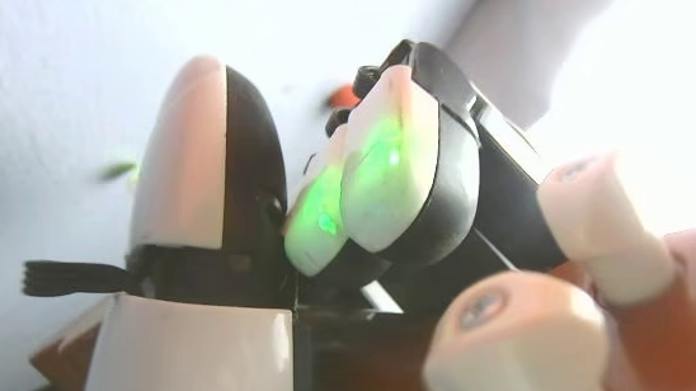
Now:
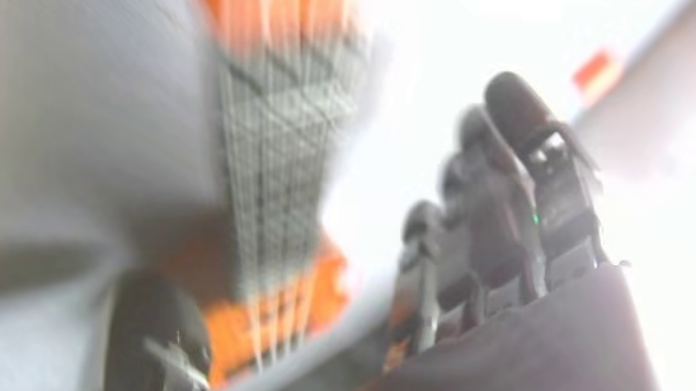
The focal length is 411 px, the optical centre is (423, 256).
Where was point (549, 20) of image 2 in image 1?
out of view
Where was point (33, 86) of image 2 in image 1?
out of view
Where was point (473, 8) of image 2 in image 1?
out of view
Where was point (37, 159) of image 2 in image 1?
out of view
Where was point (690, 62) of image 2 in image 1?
out of view
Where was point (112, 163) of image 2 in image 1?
out of view
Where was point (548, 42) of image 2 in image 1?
out of view
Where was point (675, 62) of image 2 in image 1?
out of view
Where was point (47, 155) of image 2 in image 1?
out of view
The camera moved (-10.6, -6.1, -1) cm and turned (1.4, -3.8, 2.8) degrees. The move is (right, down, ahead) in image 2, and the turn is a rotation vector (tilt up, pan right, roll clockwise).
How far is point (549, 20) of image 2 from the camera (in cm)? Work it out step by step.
Match in image 1: out of view, so can't triangulate
Estimated depth: about 20.5 cm
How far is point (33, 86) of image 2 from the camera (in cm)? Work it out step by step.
Match in image 1: out of view, so can't triangulate
Estimated depth: about 8.3 cm
